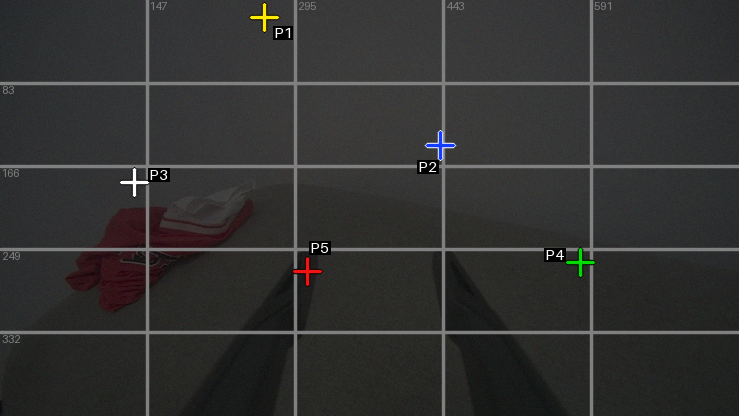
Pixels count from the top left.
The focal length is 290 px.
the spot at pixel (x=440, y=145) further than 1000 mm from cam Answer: No
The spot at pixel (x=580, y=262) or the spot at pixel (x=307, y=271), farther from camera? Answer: The spot at pixel (x=580, y=262)
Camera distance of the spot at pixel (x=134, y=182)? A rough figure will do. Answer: 800 mm
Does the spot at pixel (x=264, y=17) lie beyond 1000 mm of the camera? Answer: No
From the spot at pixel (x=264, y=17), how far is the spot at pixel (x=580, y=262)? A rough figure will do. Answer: 709 mm
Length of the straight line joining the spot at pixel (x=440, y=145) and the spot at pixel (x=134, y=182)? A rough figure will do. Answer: 848 mm
